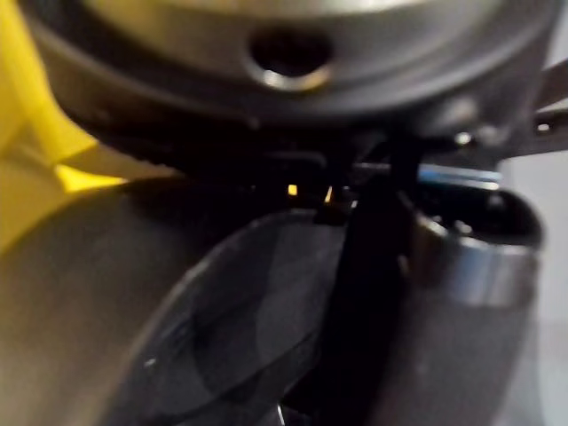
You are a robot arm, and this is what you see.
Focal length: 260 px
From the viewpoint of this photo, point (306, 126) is 0.045 m away.
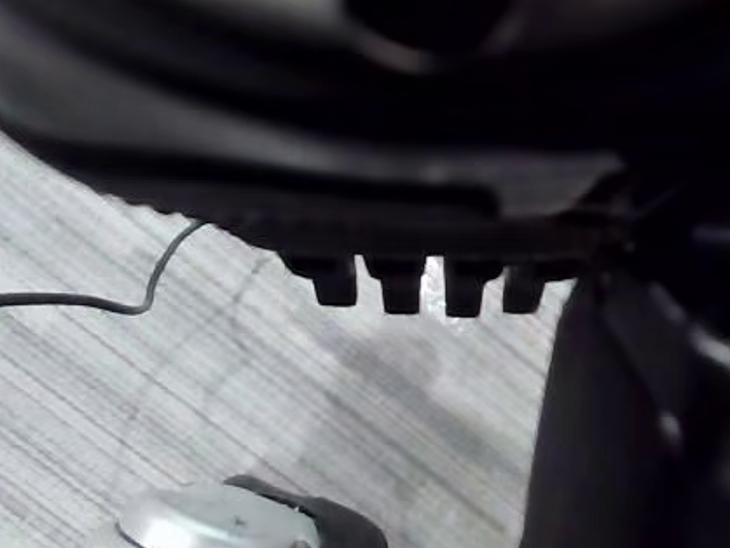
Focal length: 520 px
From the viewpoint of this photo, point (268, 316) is 0.617 m away.
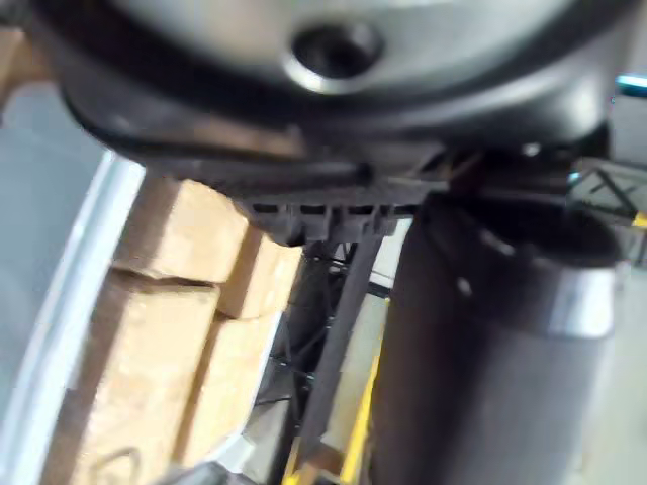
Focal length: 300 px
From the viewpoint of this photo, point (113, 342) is 0.313 m away.
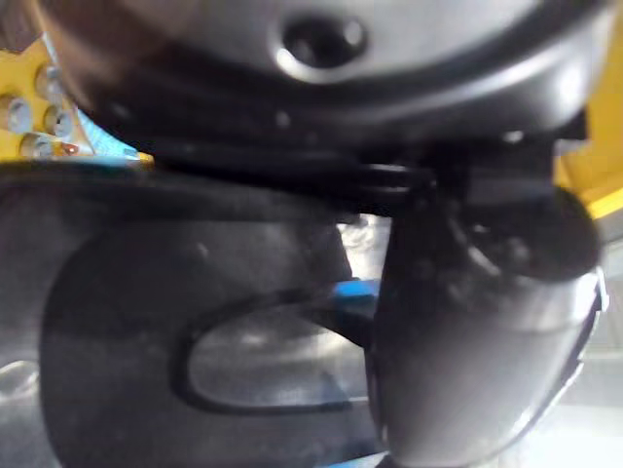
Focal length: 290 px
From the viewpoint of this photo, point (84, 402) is 0.063 m away.
